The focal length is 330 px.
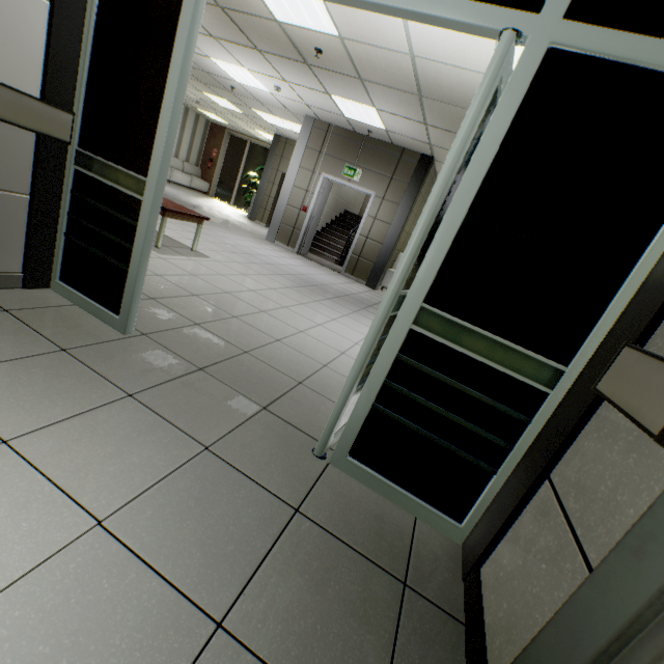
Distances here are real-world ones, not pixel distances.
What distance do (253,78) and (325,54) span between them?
10.5ft

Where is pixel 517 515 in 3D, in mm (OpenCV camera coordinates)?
(715, 707, 1282)

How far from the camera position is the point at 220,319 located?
299 cm

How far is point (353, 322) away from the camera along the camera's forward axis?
4699mm

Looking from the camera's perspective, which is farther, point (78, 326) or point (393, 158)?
point (393, 158)

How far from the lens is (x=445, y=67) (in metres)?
4.02

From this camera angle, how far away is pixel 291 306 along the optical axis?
4219 millimetres

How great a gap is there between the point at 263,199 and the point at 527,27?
1297 cm

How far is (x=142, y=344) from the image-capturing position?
2.12 m

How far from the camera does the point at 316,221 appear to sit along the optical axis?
927cm

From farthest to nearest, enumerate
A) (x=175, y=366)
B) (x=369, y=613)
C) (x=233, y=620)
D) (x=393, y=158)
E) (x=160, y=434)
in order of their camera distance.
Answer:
(x=393, y=158), (x=175, y=366), (x=160, y=434), (x=369, y=613), (x=233, y=620)

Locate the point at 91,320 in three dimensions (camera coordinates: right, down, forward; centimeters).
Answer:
(-156, -8, 216)

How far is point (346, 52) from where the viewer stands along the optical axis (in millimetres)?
4605

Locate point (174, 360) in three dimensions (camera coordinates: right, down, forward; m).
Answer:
(-0.99, 0.18, 2.10)

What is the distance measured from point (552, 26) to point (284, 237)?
331 inches

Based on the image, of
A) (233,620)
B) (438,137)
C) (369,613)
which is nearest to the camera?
(233,620)

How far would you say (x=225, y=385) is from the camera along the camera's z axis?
81.2 inches

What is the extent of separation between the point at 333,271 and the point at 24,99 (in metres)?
7.28

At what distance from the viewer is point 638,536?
714 millimetres

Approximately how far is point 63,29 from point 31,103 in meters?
0.43

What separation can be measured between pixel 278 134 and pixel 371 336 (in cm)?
1323

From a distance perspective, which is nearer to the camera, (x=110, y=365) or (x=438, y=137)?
(x=110, y=365)

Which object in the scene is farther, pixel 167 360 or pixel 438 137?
pixel 438 137
